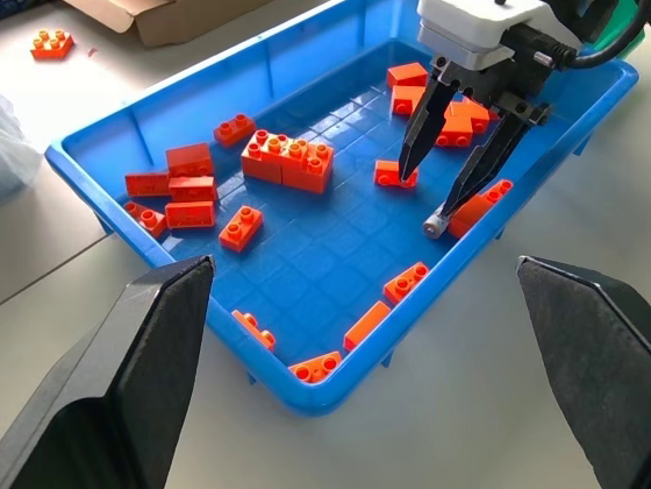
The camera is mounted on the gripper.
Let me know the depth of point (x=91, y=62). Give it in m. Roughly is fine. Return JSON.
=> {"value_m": 0.43}
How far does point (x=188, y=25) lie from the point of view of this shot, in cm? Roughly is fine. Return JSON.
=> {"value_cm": 44}
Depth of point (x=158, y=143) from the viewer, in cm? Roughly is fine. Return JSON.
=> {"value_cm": 32}
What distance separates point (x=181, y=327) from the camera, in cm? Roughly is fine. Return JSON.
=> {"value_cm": 8}
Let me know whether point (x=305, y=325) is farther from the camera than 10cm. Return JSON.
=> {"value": true}
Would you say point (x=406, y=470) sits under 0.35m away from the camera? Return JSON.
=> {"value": true}
